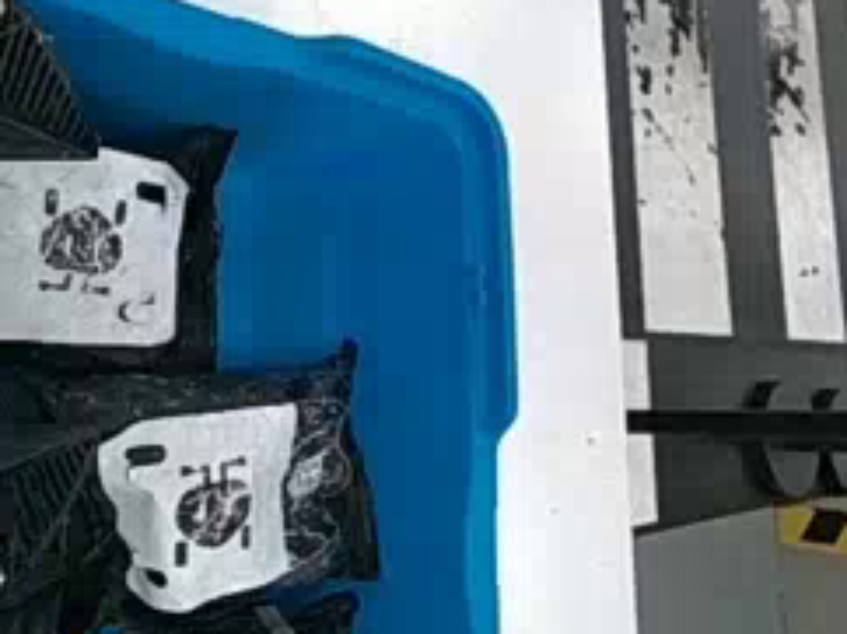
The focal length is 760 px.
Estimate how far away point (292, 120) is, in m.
0.262
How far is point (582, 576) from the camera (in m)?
0.386
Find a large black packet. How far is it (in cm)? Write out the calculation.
Position in the image: (229, 492)
Edge pixels: (171, 380), (196, 607)
Span in the image = √((196 - 171)² + (607 - 380)²) = 228 px
Real span ≈ 6.4 cm
Depth = focal length × real span / span in the image = 760 × 6.4 / 228 = 21.3 cm
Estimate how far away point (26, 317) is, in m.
0.201
